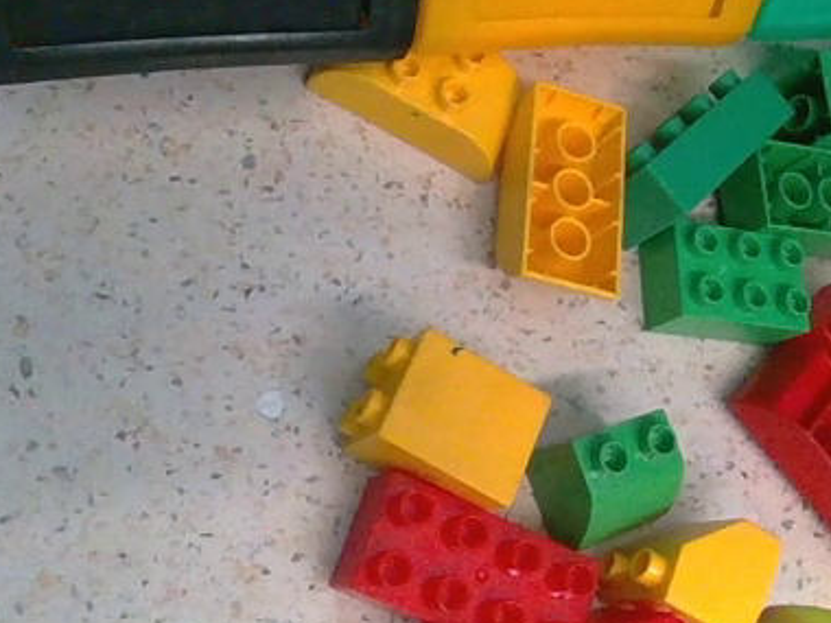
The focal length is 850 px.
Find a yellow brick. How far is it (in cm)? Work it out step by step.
Pixel: (445, 416)
Opposite edges: (371, 384), (532, 447)
Size in the image = sqrt((532 - 371)**2 + (447 - 384)**2) = 173 px
Actual size ~ 4.4 cm
Distance = focal length * actual size / size in the image = 850 * 4.4 / 173 = 21.6 cm
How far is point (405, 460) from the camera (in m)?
0.212
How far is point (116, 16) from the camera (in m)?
0.207
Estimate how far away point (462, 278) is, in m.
0.258
